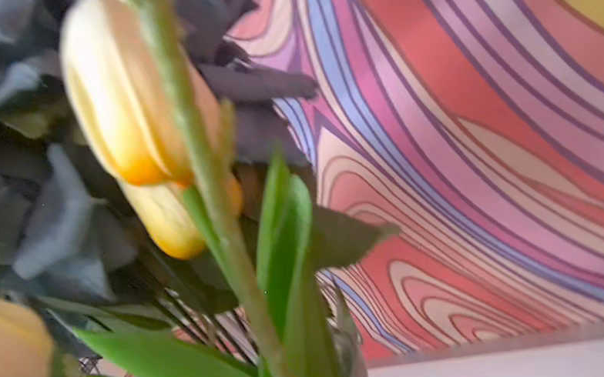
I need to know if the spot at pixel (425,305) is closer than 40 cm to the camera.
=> No.
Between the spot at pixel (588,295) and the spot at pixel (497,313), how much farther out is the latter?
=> 8.1 cm.
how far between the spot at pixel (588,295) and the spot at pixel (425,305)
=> 18.4 cm.
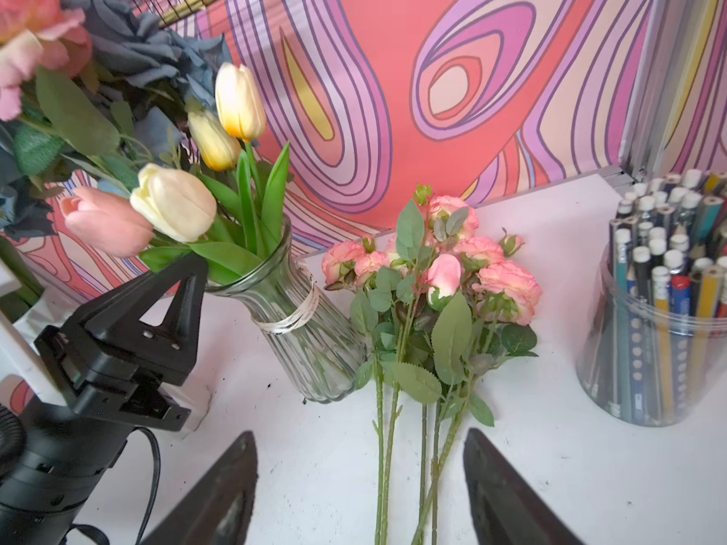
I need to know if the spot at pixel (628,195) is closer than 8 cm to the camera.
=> No.
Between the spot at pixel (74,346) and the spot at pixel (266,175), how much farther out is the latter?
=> 7.2 cm.
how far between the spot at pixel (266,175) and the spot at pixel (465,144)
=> 36.2 cm.
